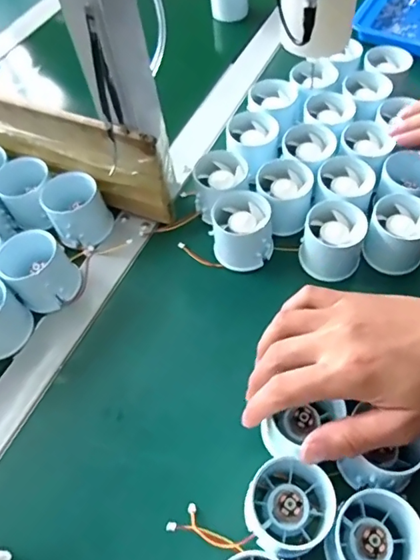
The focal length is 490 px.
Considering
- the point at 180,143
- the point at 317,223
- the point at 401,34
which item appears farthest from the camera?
the point at 401,34

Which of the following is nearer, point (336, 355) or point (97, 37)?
point (336, 355)

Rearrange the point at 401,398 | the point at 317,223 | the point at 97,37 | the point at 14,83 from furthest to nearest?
1. the point at 14,83
2. the point at 317,223
3. the point at 97,37
4. the point at 401,398

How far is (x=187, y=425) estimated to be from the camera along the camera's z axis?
386 millimetres

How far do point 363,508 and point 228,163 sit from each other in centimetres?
31.5

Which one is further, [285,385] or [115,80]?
[115,80]

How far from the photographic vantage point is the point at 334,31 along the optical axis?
0.34 meters

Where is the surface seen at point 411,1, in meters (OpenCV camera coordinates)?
(0.290, -0.400, 0.664)

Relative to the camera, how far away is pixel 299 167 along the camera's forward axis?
0.45 metres

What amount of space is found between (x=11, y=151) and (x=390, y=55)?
1.408 feet

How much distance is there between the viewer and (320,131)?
0.47 m

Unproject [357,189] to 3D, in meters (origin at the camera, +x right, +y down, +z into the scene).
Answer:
(0.137, -0.084, 0.440)

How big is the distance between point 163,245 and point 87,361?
0.419 ft

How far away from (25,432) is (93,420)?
48 millimetres

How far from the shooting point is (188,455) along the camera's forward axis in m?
0.38

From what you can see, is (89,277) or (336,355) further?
(89,277)

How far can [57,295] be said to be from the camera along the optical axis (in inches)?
17.12

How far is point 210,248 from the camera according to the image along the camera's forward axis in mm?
465

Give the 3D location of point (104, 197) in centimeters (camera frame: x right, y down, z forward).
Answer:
(-10.3, -8.2, 48.4)

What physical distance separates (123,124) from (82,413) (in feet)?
0.76

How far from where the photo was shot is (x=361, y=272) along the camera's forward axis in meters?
0.44

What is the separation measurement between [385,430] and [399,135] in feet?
0.92

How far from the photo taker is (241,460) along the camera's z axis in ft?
1.21
